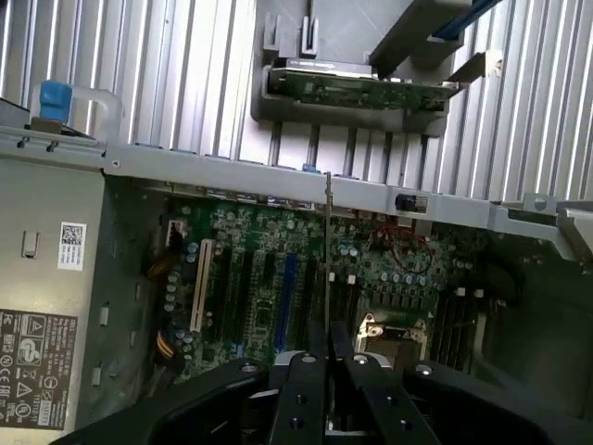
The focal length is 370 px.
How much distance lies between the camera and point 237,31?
363 mm

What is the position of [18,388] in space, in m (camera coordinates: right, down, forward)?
(-0.153, 0.089, 0.198)

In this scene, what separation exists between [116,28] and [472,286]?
17.37 inches

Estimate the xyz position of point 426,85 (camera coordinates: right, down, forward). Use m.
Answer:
(0.109, -0.117, 0.300)

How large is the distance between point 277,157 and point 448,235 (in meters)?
0.20

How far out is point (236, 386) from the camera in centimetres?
9.3

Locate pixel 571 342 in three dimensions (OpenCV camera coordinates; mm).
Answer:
(211, 89, 276)

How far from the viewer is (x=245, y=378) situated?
0.10m

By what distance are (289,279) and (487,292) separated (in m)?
0.21

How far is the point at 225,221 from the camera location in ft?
1.17

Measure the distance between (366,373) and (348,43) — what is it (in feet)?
1.16

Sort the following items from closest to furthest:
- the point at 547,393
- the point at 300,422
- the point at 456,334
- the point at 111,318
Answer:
1. the point at 300,422
2. the point at 111,318
3. the point at 547,393
4. the point at 456,334

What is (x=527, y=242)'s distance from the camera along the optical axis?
0.32 meters

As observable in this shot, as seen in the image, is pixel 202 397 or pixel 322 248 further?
pixel 322 248

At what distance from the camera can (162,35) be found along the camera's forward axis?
0.35m

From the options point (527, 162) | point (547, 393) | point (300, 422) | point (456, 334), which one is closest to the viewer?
point (300, 422)

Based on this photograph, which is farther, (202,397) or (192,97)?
(192,97)

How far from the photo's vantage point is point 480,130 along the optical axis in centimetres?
40.3

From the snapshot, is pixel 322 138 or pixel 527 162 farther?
pixel 527 162

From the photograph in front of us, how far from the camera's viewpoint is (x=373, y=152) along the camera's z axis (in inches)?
15.28

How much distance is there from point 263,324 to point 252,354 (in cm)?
3.3

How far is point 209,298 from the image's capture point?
0.35 meters

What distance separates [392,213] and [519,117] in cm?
29.9
